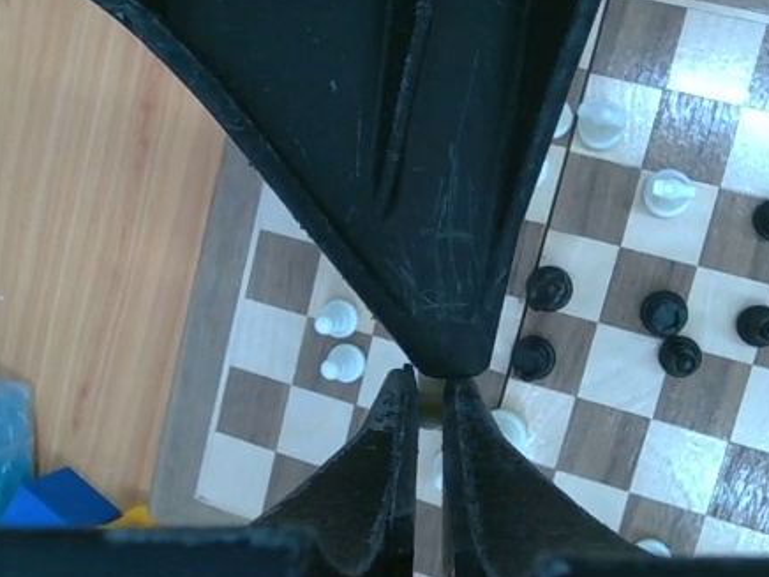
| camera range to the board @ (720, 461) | 292 millimeters |
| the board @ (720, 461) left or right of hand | right |
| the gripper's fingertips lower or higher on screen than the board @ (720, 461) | higher |
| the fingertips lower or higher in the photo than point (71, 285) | lower |
